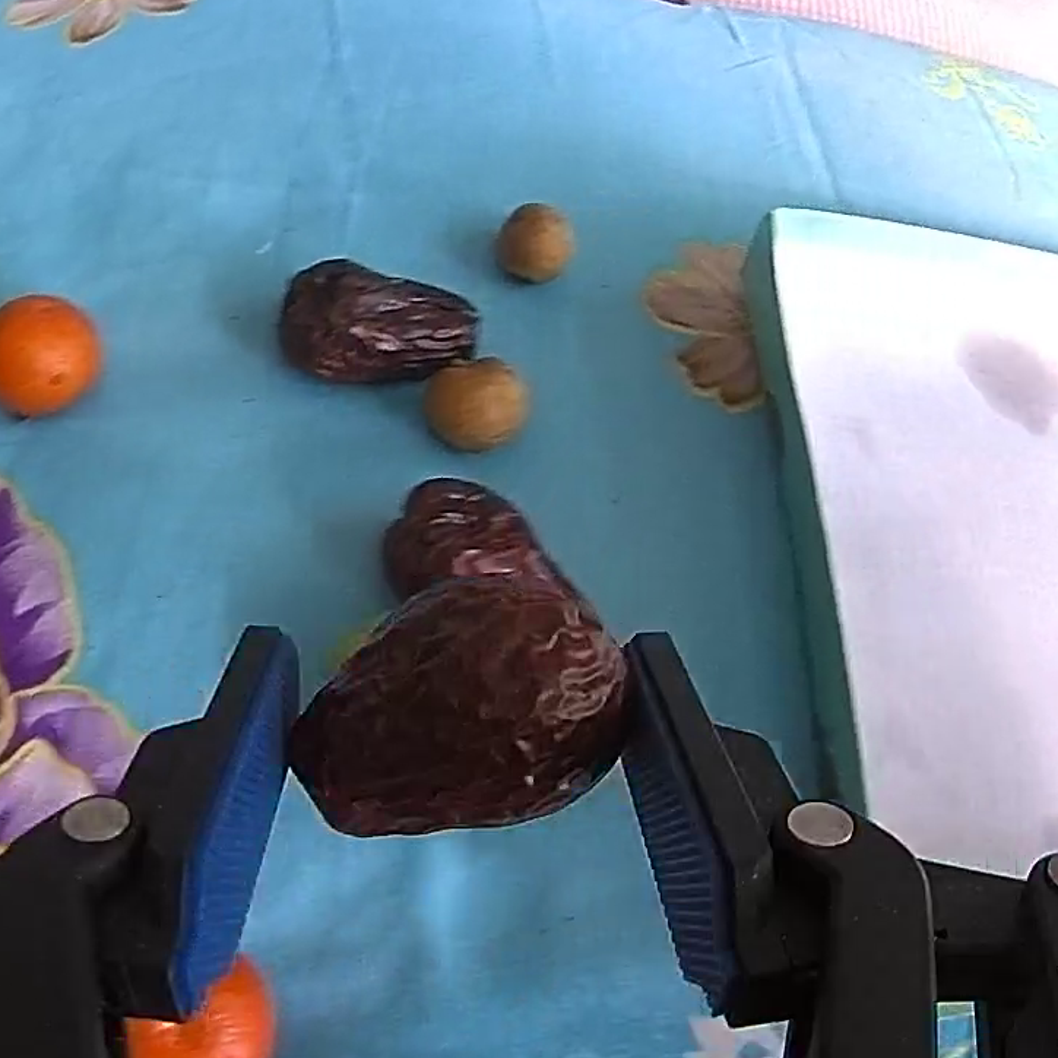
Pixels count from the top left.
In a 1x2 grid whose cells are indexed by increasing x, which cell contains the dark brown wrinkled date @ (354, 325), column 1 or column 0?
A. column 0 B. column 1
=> A
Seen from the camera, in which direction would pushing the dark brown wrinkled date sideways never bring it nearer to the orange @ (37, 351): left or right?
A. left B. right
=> B
